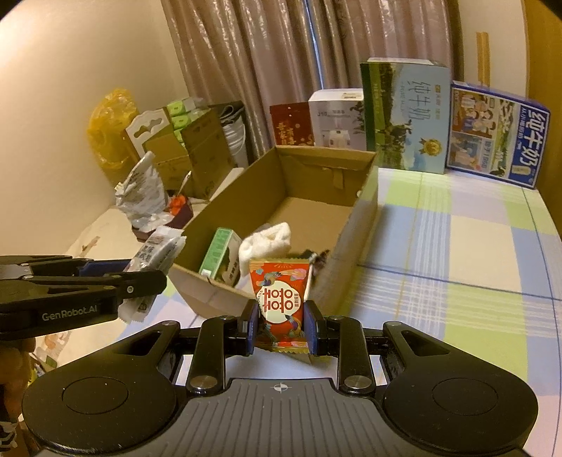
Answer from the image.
closer to camera (the red candy packet near <281, 299> vs pixel <471, 423>): pixel <471, 423>
depth reading for pixel <398, 229> (cm): 46
pixel <189, 296> vs pixel <162, 92> nearer: pixel <189, 296>
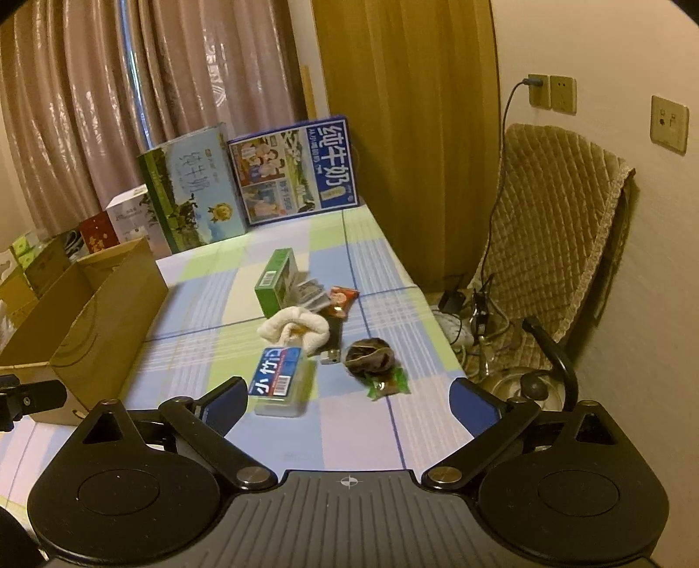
closer to camera (pixel <262, 46> vs the white rolled cloth near <302, 332>): white rolled cloth near <302, 332>
depth reading for pixel <216, 375> (cm): 41
pixel <203, 290> vs pixel <384, 329> nearer: pixel <384, 329>
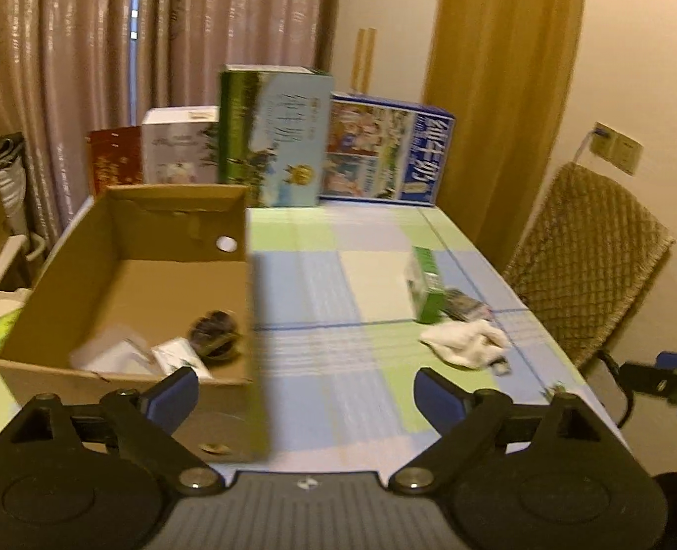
closer to camera (pixel <77, 313> vs the cardboard box near <129, 285>): pixel <77, 313>
depth reading for pixel <141, 46> (cm): 109
pixel <248, 71> vs pixel <483, 40> nearer: pixel <248, 71>
